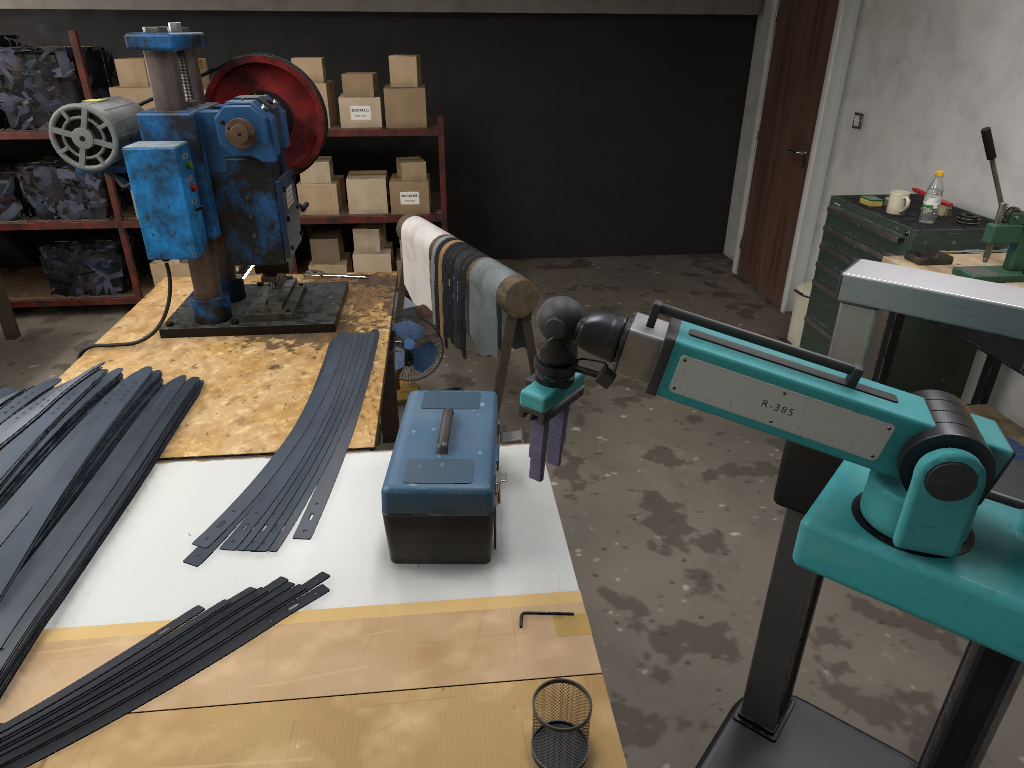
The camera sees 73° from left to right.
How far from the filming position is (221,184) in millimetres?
2170

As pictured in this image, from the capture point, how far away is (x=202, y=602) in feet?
4.11

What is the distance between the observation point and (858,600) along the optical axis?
2.34 metres

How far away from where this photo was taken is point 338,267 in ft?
15.37

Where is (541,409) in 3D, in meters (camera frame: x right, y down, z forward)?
(0.045, 0.039, 1.063)

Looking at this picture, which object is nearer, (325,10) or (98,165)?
(98,165)

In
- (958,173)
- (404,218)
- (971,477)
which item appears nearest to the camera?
(971,477)

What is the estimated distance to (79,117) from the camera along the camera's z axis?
6.572 feet

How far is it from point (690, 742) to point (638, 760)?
6.16 inches

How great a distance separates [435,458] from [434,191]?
416.4 centimetres

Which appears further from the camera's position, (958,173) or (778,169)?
(778,169)

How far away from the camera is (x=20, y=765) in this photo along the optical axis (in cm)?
96.7

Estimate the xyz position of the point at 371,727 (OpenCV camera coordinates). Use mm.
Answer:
(-206, 505, 1025)

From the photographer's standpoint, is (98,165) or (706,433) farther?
(706,433)

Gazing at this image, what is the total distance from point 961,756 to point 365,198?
13.519 ft

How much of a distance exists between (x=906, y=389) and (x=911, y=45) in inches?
69.49

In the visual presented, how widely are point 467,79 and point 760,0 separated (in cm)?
218.0

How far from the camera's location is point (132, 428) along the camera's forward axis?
1.74 m

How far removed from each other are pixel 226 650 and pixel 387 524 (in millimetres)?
332

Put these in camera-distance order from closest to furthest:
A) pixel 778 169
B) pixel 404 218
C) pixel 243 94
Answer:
1. pixel 243 94
2. pixel 404 218
3. pixel 778 169

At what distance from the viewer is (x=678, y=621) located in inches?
88.52

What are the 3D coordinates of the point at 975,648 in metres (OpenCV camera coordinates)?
(0.806, 0.460, 1.213)

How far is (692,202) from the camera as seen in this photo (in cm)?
572.5
